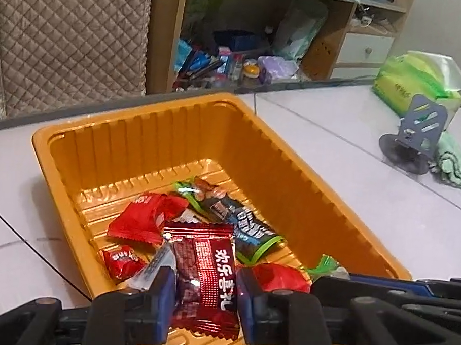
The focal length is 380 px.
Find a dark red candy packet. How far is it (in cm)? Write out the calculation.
Location: (205, 268)
Edges: (198, 224), (207, 335)
Size in the image = sqrt((207 - 198)**2 + (335 - 224)**2) = 111 px
True size ~ 5.0 cm
Distance = focal length * true size / size in the image = 380 * 5.0 / 111 = 17.1 cm
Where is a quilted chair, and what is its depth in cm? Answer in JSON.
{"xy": [70, 5], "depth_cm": 85.2}
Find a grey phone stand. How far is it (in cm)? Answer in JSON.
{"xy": [418, 139], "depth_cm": 45.9}
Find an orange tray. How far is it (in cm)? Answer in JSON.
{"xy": [268, 147], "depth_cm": 35.9}
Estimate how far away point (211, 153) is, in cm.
41.4
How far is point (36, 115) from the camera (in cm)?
42.1
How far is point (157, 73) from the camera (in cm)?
103.3
